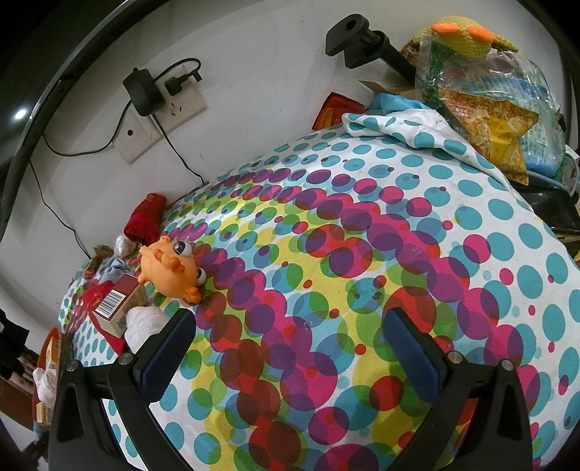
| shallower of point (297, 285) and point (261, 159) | point (297, 285) |
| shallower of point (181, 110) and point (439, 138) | point (439, 138) |
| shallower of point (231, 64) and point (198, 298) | point (198, 298) |
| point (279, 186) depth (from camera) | 25.4 cm |
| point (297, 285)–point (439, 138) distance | 19.8 cm |
